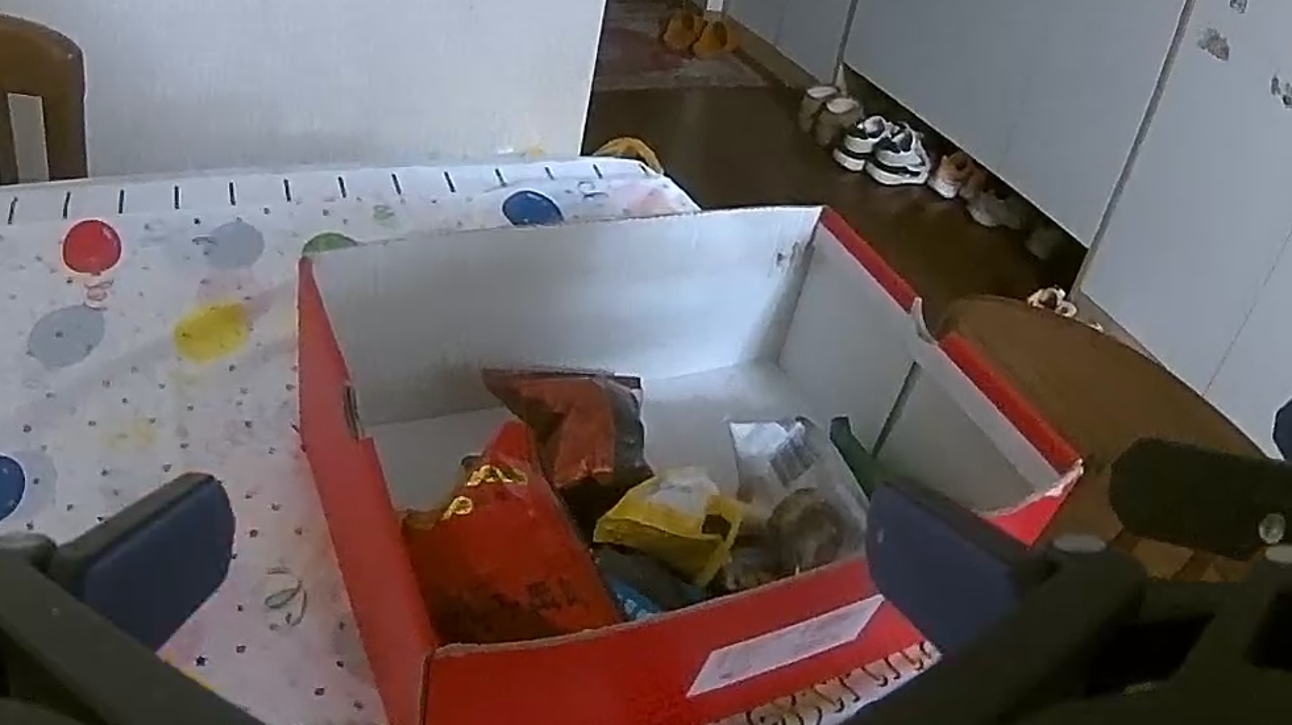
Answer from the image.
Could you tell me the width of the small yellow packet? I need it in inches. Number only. 1.9
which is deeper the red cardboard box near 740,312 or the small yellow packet red cardboard box
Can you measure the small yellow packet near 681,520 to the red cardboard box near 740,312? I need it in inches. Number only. 7.0
